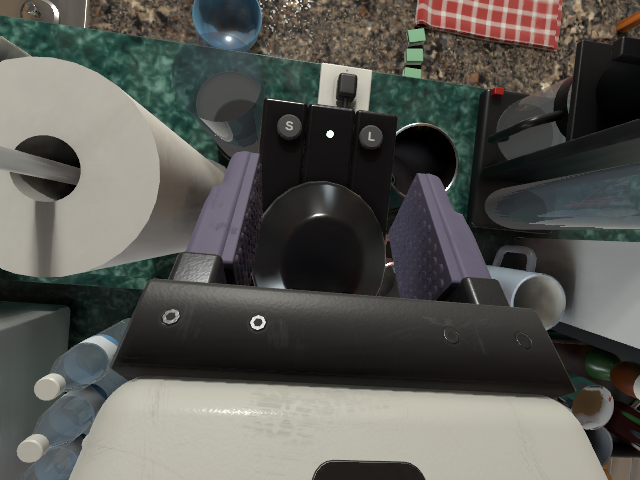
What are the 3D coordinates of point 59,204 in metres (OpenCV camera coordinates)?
(-0.158, -0.022, 0.178)

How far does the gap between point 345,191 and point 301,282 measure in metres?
0.079

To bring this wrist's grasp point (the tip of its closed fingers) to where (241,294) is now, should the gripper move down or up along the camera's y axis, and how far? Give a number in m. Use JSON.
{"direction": "down", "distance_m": 0.031}

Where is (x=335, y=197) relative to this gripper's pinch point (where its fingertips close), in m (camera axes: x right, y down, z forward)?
(0.006, -0.014, 0.093)

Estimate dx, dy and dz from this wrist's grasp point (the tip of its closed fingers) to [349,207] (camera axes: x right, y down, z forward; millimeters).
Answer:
(17, -6, 92)

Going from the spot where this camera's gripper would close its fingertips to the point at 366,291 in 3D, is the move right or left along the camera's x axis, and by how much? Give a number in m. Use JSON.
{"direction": "right", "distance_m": 0.030}

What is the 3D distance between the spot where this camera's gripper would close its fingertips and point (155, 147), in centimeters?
12.6

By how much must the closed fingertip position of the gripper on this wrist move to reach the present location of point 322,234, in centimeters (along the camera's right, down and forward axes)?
(-0.4, 1.5, 8.0)

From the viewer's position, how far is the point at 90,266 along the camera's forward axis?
0.181 metres

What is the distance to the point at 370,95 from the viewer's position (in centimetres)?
48.4

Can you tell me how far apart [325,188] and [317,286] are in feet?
0.247

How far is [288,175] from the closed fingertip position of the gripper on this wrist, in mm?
124

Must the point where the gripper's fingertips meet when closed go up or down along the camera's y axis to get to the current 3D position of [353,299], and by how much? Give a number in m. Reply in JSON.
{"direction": "down", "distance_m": 0.033}

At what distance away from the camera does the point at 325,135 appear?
9.68 inches

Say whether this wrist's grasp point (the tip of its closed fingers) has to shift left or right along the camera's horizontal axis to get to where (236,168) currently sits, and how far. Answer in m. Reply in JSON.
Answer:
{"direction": "left", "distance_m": 0.035}

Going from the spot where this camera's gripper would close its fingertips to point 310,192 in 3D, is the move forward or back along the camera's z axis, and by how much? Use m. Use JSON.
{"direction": "forward", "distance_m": 0.094}

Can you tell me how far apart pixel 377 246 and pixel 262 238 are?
0.089m

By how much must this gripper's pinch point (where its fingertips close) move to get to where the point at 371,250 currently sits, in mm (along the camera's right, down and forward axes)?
(34, 27, 93)

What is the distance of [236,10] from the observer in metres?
0.566

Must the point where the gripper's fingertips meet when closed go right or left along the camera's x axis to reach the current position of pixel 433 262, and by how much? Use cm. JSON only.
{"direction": "right", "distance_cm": 3.2}
